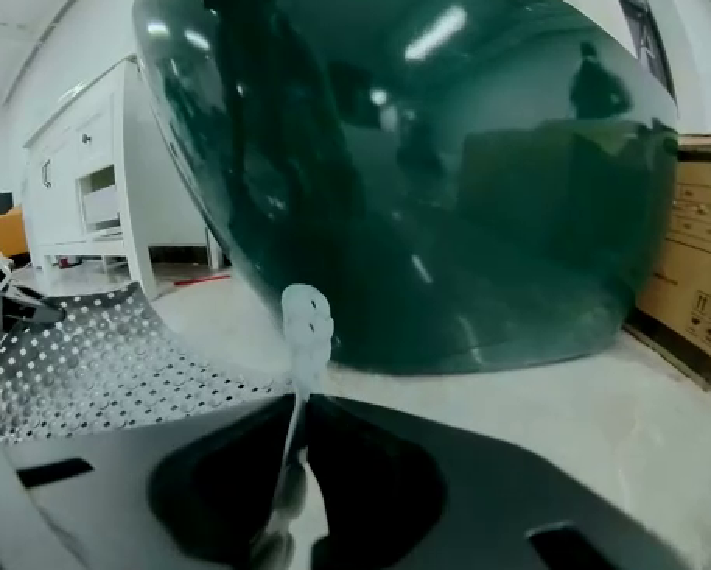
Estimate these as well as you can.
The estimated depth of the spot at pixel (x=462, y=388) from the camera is 343 mm.
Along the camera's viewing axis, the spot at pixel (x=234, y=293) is 618 mm out.
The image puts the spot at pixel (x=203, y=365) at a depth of 312 mm.
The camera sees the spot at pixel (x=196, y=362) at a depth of 316 mm.
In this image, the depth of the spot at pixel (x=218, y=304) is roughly 548 mm.
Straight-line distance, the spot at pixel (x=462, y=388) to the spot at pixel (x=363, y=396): 154 mm.
